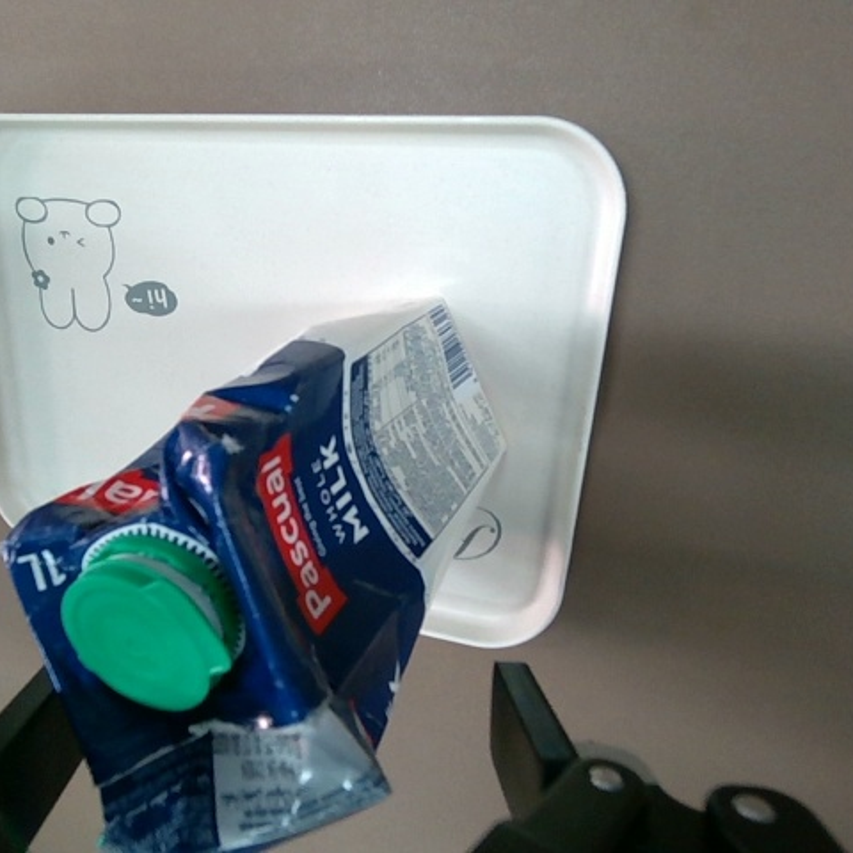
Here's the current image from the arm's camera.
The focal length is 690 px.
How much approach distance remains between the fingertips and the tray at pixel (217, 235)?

about 16cm

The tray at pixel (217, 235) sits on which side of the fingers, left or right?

left

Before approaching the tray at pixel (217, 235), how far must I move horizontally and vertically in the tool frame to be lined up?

4cm left and 13cm up

